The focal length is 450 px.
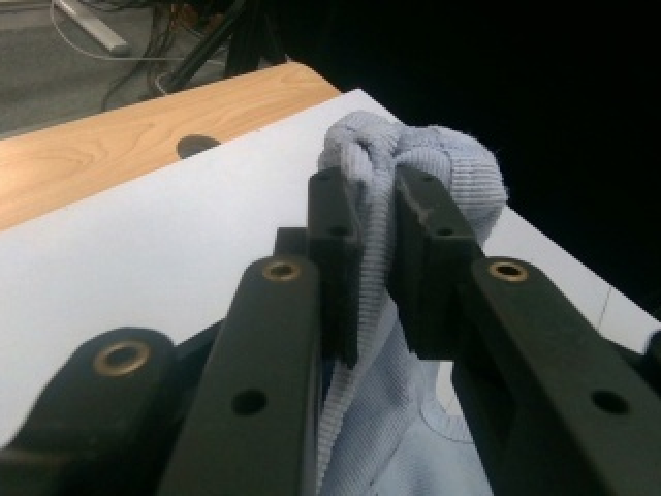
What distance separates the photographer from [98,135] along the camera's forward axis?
1.334 ft

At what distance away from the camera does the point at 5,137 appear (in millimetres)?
1132

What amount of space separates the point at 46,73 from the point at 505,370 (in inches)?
64.60

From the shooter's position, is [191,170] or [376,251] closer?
[376,251]

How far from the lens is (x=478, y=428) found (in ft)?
0.261

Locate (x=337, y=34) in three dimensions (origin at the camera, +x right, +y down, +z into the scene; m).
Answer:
(0.023, -0.665, 1.390)

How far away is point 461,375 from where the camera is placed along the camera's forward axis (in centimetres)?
8.6

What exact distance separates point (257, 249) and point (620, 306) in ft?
1.341

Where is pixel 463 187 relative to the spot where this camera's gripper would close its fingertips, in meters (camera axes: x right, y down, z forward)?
(0.027, -0.011, 0.004)

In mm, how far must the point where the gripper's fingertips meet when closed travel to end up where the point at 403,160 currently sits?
22

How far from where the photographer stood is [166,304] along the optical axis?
0.304 meters

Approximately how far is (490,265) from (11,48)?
1.724 m

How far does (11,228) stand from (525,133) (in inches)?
42.36

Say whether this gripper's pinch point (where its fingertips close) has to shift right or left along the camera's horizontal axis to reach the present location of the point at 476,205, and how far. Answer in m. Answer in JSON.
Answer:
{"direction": "right", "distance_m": 0.031}

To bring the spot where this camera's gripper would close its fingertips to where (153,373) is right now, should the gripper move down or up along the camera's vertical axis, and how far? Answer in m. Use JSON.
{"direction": "down", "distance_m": 0.021}

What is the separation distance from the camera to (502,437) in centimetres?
7.1

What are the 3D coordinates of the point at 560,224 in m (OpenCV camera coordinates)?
(0.564, -0.058, 1.084)

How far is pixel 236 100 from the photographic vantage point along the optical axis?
51.7 cm

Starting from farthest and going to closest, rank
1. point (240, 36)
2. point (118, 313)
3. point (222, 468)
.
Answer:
point (240, 36)
point (118, 313)
point (222, 468)

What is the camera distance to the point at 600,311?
473 millimetres

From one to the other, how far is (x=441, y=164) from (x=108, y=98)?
1.514 m

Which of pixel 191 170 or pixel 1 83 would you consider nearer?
pixel 191 170

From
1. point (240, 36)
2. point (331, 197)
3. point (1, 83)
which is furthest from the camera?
point (240, 36)

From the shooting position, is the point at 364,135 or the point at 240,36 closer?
the point at 364,135

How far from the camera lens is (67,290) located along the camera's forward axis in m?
0.286

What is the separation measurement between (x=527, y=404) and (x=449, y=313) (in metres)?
0.031

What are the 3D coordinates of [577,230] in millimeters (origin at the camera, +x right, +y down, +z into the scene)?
(594, -42, 1063)
